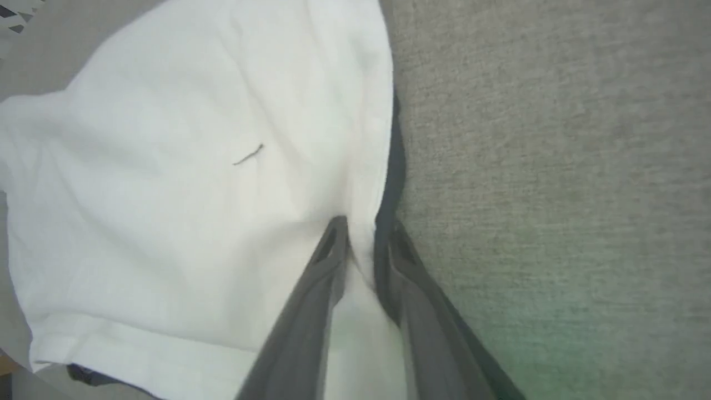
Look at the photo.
Input: Depth to pixel (659, 76), please. (in millimeters) No need to be exact. Tell me briefly.
Output: 66 millimeters, roughly.
Input: please estimate depth for pixel (660, 112)
(in millimeters) No need to be exact. Tell me briefly.
Output: Around 66 millimeters.
Input: How far is it from pixel (660, 112) over to pixel (659, 76) in millimeters? No need to be exact. Tell me briefly.
Output: About 9 millimeters.
